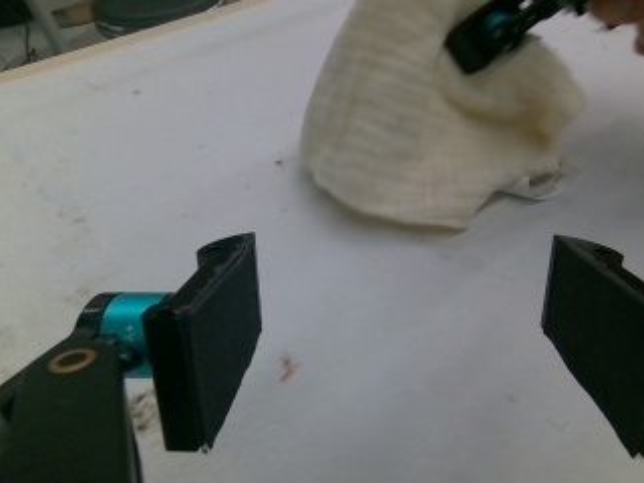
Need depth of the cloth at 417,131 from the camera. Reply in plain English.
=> I'd estimate 22.4 centimeters.
